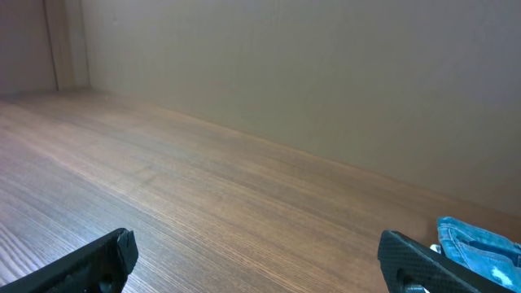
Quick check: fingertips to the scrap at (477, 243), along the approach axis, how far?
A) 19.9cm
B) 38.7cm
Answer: A)
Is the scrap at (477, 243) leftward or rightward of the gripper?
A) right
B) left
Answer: A)
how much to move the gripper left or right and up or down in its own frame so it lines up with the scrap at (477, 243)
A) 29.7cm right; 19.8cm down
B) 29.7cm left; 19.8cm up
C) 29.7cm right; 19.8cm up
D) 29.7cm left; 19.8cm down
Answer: A)
